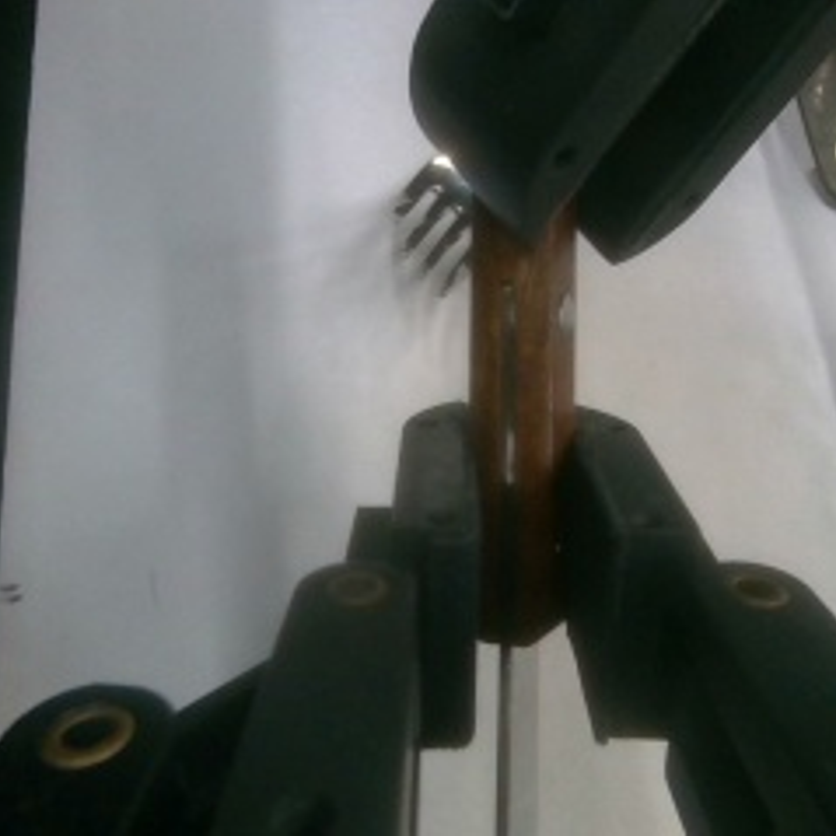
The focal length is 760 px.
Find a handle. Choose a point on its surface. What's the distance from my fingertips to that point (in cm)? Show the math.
Where the fingertips would meet: pixel (507, 462), depth ≈ 11.2 cm
Handle: pixel (519, 348), depth ≈ 8.5 cm
Forward = object depth - fingertip depth = 8.5 - 11.2 = -2.7 cm
Right of the fingertips ≈ -0.1 cm
Down from the fingertips ≈ -1.4 cm
Distance = √(forward² + right² + down²) = √((-2.7)² + (-0.1)² + (-1.4)²) = 3.0 cm
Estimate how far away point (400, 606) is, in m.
0.065
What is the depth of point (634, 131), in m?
0.089
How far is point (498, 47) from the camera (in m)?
0.062
